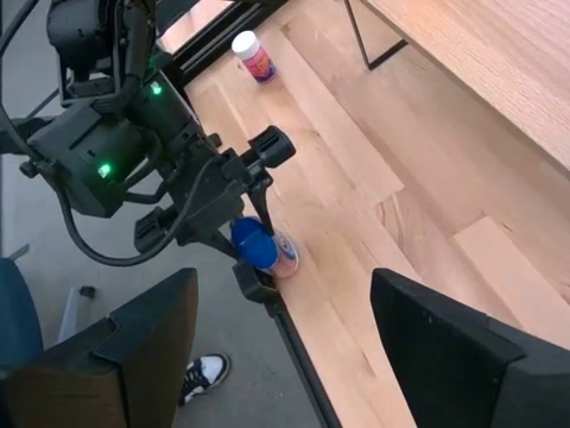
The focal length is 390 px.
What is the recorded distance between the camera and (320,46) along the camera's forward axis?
600mm

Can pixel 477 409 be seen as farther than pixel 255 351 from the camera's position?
No

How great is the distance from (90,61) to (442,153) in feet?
1.237

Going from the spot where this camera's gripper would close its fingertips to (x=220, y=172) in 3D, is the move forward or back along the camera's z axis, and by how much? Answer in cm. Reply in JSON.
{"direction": "forward", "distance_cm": 22.1}

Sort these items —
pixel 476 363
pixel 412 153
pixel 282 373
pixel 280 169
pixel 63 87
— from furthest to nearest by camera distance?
pixel 282 373, pixel 280 169, pixel 412 153, pixel 63 87, pixel 476 363

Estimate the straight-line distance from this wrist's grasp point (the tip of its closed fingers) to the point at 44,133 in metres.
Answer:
0.232

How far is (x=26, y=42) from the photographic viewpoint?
124.42 inches

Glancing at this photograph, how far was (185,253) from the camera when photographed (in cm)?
162.1

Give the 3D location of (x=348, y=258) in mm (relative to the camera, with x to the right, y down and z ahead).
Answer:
(73, 53, 462)

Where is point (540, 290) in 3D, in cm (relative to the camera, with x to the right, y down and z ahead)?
(23.6, 7.1, 37.7)

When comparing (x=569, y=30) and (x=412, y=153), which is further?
(x=412, y=153)

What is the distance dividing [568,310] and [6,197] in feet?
9.718

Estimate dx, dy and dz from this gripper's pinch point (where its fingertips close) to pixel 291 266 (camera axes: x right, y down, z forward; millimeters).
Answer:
(6, 45, 361)

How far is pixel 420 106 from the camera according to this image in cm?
49.5

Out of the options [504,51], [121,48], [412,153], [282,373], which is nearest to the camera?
[121,48]

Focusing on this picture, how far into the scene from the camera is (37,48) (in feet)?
9.893

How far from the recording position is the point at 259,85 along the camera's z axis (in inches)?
24.57

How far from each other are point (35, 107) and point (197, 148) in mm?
3041

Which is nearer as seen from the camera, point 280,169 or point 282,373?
point 280,169

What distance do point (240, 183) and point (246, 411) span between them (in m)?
1.164

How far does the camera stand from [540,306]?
373 mm

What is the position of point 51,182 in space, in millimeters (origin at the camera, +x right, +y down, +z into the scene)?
(-171, -23, 267)

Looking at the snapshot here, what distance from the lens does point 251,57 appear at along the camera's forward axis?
567 millimetres

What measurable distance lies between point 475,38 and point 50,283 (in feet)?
7.093

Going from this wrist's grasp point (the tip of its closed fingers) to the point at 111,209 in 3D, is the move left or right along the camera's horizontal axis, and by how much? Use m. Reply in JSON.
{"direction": "left", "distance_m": 0.131}

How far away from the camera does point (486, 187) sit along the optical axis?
430 mm

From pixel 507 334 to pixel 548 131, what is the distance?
266 mm
